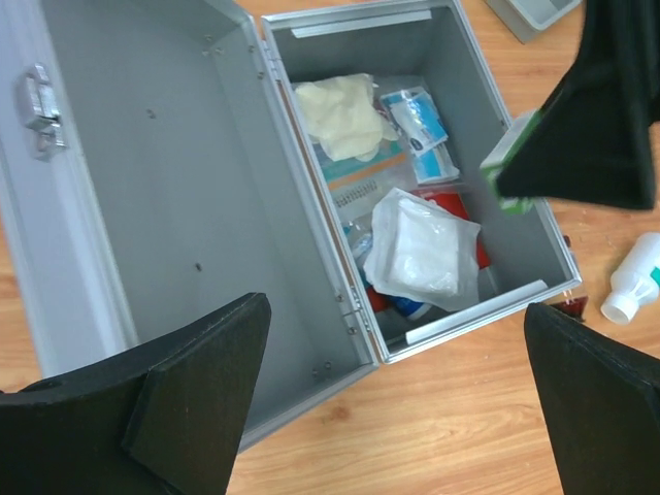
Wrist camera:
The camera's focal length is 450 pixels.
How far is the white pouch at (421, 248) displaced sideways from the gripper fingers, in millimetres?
18 mm to the right

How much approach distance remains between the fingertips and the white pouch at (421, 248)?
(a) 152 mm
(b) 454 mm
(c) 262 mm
(a) 152 mm

